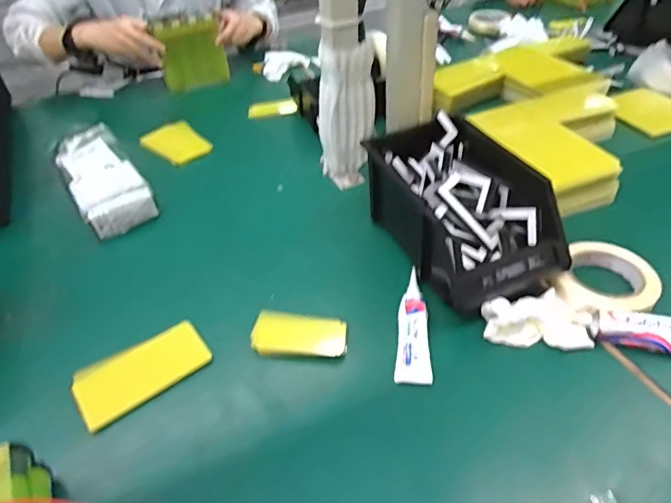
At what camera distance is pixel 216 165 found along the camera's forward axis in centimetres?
87.6

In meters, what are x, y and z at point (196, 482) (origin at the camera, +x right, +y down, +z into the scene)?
(-0.138, 0.228, 0.486)

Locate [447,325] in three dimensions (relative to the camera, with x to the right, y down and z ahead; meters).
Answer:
(0.130, 0.085, 0.569)

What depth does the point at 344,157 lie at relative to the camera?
0.800 meters

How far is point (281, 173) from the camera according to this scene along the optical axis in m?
0.822

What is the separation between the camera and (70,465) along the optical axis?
1.560 feet

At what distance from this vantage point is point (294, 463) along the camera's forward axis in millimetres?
503

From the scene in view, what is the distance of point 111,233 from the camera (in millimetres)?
732

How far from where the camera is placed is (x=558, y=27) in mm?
1223

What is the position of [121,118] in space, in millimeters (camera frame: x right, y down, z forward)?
(-452, -282, 1039)

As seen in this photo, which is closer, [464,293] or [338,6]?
[464,293]

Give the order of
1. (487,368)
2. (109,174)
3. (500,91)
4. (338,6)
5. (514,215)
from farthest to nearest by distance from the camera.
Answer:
(500,91), (109,174), (338,6), (514,215), (487,368)

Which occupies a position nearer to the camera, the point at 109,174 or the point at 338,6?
the point at 338,6

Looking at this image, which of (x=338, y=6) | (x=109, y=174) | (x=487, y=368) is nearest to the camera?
(x=487, y=368)

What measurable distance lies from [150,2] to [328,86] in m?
0.748

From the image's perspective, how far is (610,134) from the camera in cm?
85.4

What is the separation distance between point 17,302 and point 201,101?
2.111 feet

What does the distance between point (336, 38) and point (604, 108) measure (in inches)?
18.51

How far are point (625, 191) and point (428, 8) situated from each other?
42.9 centimetres

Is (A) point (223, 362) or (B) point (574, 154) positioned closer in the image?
(A) point (223, 362)

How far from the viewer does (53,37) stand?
3.629 ft

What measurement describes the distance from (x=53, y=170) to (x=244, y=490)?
2.230 feet

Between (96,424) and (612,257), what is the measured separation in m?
0.622
